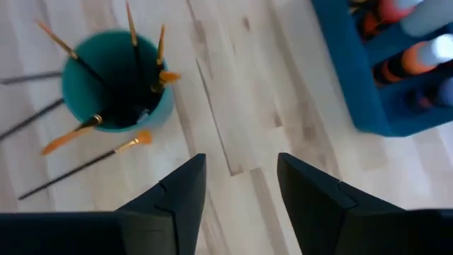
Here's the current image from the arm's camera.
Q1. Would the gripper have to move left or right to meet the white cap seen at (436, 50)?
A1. Right, no doubt.

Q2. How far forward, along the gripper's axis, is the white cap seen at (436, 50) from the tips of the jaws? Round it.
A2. About 15 centimeters along the axis.

